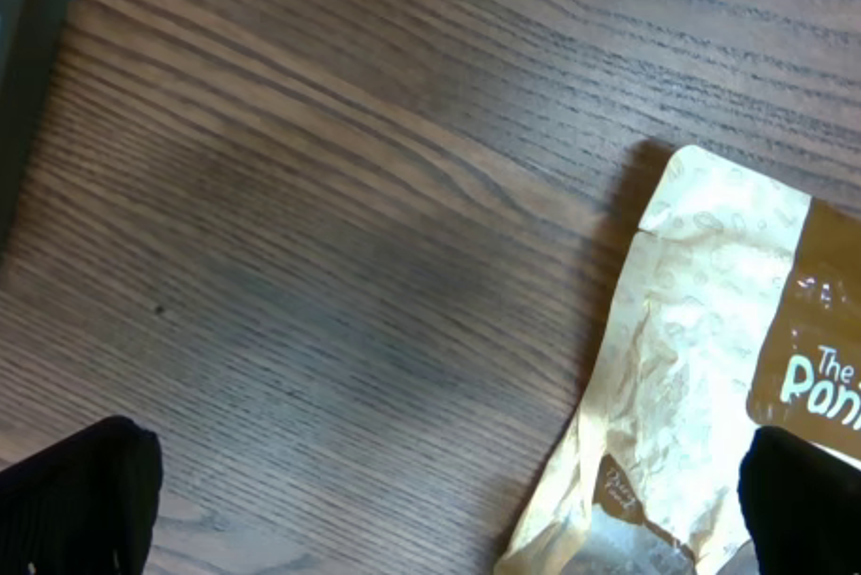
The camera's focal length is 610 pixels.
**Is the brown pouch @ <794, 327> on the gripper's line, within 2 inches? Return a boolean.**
false

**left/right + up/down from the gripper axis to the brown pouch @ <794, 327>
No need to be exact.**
10 centimeters right; 3 centimeters down

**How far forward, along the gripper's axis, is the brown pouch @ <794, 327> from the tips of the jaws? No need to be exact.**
7 centimeters

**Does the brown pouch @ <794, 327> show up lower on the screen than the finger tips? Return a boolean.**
false

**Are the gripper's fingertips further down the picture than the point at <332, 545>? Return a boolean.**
false

